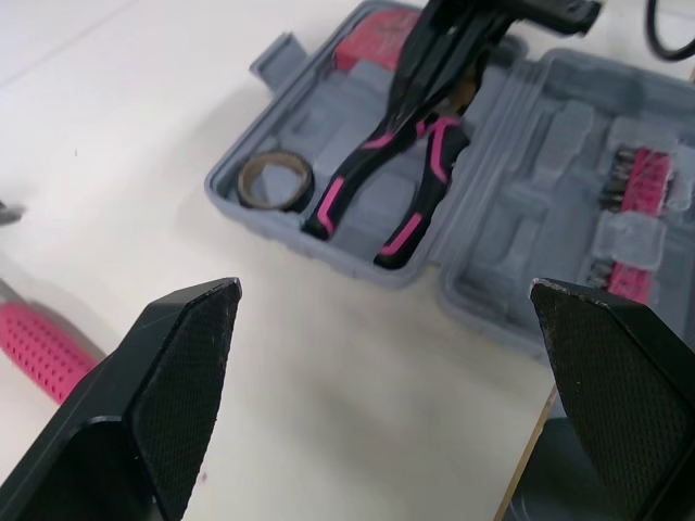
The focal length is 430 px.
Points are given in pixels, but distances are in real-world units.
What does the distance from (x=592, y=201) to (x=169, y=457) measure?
0.766ft

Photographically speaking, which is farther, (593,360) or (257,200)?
(257,200)

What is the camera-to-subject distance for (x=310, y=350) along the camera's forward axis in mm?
195

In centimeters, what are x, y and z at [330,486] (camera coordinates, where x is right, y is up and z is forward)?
(-0.6, -9.0, 16.8)

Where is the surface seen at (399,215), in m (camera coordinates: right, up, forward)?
(0.027, 0.023, 0.223)

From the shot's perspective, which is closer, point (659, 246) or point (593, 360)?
point (593, 360)

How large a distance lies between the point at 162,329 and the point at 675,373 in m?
0.077

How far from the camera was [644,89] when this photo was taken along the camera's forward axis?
0.258 meters

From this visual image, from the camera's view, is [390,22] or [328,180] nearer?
[328,180]

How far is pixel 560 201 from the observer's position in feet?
0.739

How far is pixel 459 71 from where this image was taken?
23.1 cm

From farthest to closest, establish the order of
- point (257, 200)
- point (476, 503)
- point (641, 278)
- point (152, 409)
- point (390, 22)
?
point (390, 22), point (257, 200), point (641, 278), point (476, 503), point (152, 409)

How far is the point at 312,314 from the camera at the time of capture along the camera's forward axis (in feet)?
0.667

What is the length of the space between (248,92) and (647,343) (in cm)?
27.3

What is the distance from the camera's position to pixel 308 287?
0.691 feet

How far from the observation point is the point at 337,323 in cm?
20.1

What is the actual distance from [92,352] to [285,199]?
0.382 ft

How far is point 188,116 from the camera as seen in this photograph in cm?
27.2

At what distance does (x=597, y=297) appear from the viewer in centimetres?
8.0

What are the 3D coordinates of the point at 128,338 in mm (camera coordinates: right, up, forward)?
(-34, -12, 68)

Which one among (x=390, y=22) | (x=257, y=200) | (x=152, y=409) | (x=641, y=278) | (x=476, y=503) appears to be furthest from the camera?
(x=390, y=22)

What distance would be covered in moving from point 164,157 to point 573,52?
0.261m

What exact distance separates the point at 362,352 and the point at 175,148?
0.168m
